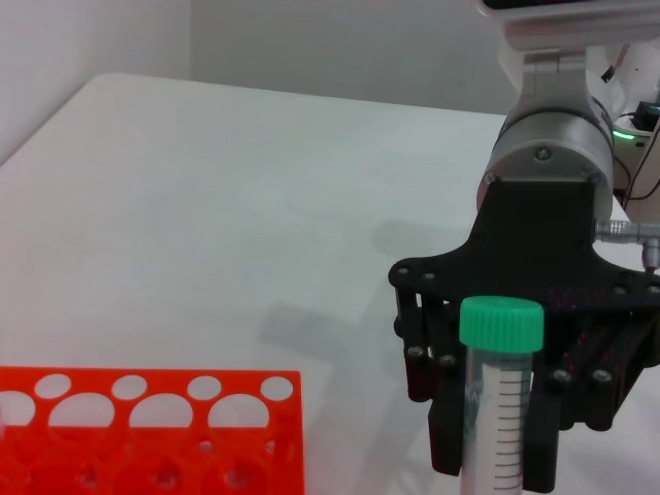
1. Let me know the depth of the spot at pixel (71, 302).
roughly 0.428 m
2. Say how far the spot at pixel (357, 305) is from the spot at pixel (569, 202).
roughly 0.217 m
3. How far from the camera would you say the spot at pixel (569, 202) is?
roughly 0.262 m
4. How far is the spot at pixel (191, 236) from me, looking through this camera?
roughly 0.499 m
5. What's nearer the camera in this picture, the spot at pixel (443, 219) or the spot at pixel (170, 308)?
the spot at pixel (170, 308)
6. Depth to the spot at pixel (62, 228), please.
roughly 0.491 m
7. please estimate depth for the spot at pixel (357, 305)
roughly 0.456 m
